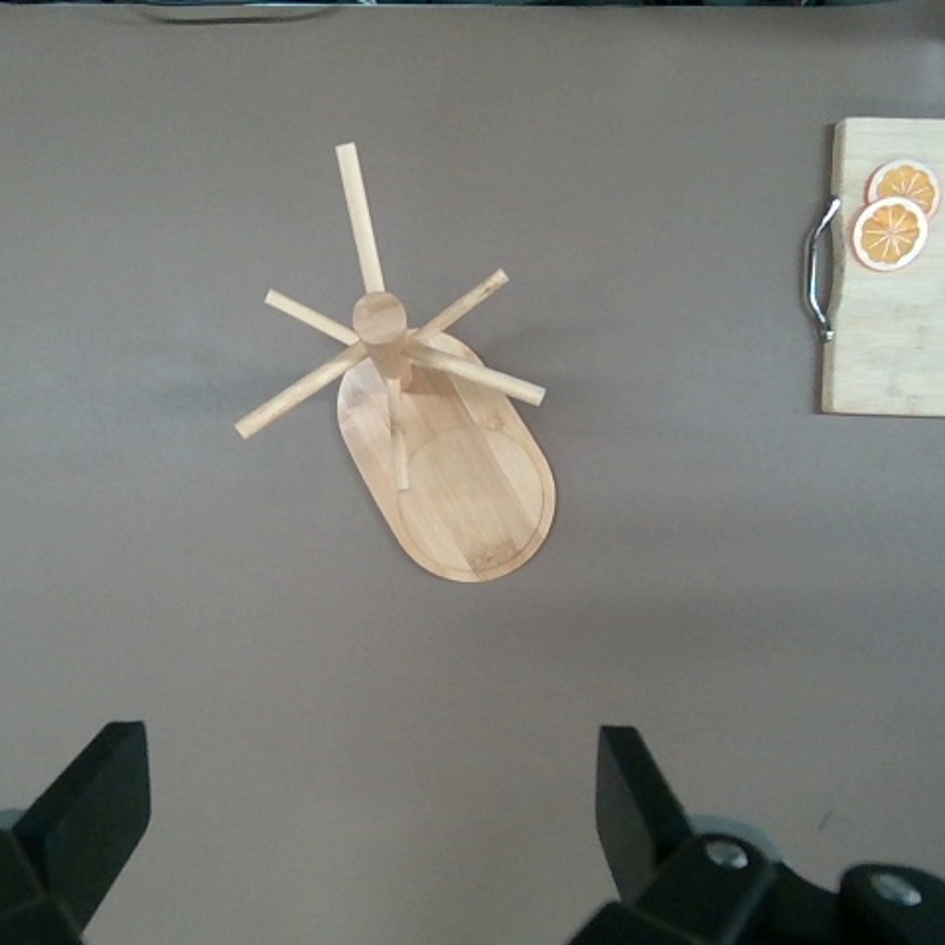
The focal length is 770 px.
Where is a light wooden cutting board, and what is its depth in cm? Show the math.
Pixel: (912, 350)
Opposite edges: (934, 121), (934, 415)
Span in the image = 415 - 121 = 294 px
Real span ≈ 23.7 cm
Depth = focal length × real span / span in the image = 770 × 23.7 / 294 = 62.1 cm
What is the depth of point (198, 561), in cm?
64.0
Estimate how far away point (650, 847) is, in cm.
11.5
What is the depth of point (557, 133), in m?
0.626
